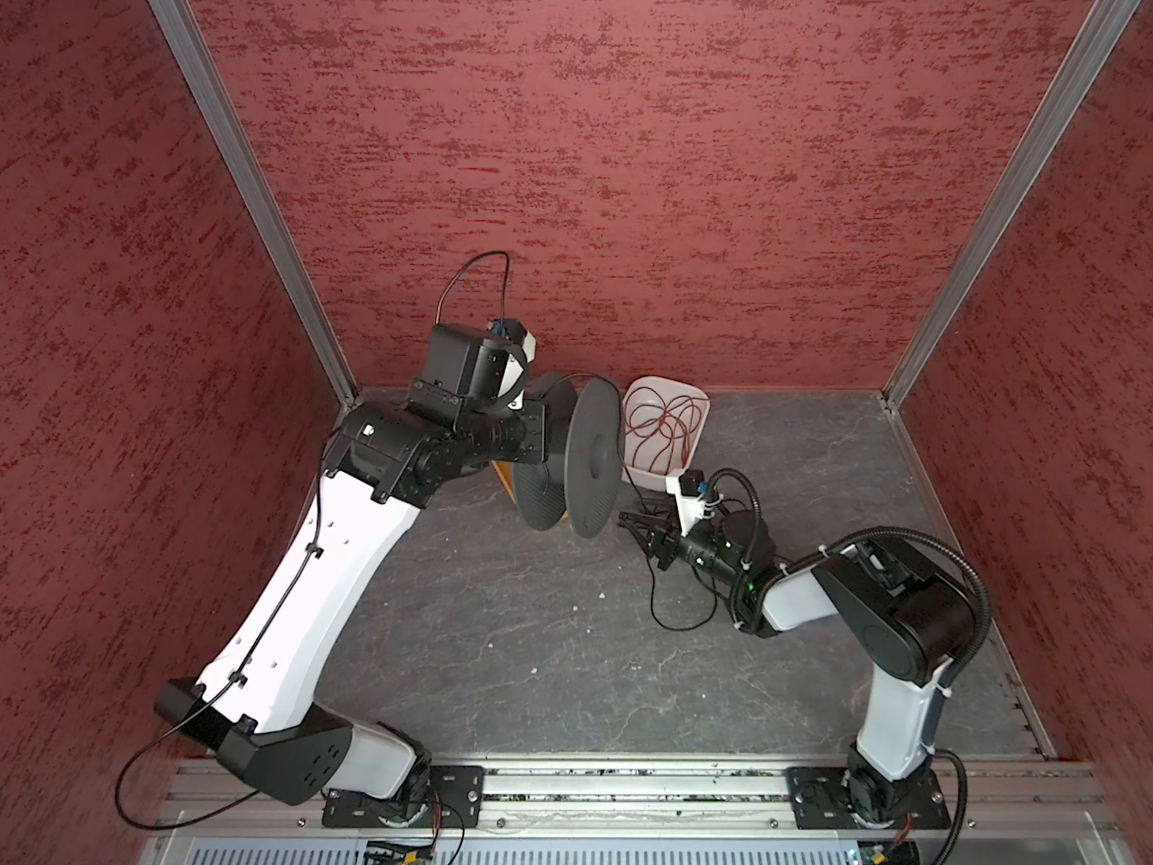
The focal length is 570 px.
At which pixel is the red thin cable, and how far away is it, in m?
(674, 417), 1.178 m
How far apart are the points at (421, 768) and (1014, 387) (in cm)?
102.9
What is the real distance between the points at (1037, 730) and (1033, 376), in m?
0.54
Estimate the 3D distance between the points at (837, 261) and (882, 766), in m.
0.79
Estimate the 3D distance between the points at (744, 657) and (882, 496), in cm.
43.2
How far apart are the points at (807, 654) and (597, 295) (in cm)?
71.5
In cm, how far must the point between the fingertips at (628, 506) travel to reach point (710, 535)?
13.8
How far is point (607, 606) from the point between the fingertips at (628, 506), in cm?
17.7
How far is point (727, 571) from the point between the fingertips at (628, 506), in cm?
18.3
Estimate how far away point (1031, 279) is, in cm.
88.4
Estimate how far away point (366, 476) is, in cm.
42.4
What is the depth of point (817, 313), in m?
1.11
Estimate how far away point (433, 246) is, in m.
1.00
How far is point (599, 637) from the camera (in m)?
0.90
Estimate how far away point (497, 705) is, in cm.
83.9
